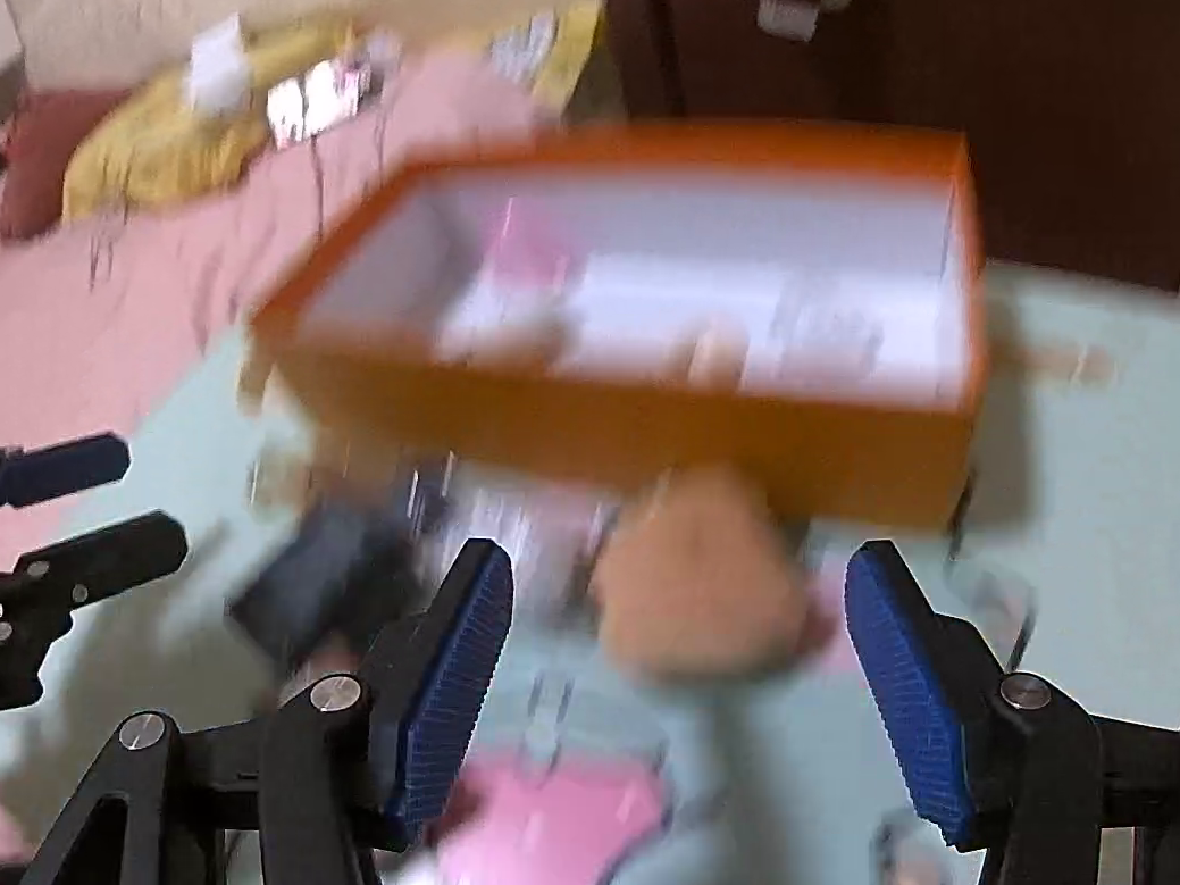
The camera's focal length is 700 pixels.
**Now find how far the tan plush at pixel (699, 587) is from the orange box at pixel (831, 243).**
157 mm

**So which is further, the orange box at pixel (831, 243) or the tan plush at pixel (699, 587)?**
the orange box

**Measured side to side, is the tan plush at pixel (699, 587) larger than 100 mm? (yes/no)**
no

